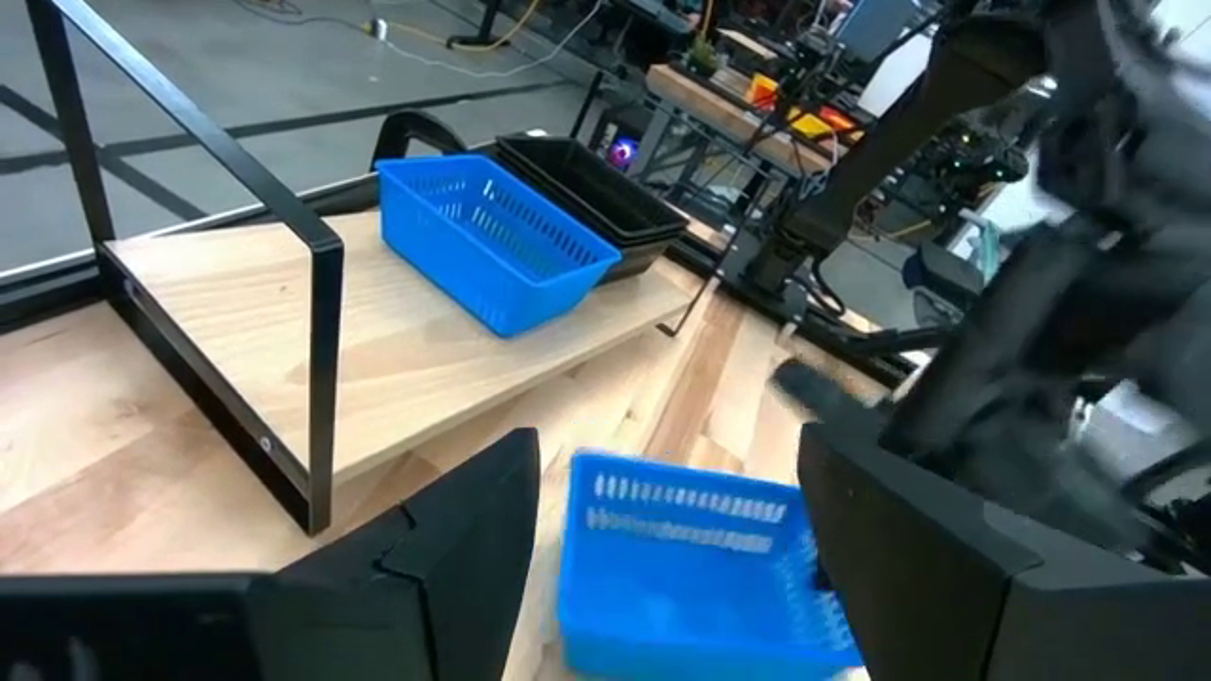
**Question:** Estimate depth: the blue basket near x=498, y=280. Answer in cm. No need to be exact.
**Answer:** 39 centimetres

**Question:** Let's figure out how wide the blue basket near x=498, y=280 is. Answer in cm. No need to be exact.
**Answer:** 16 centimetres

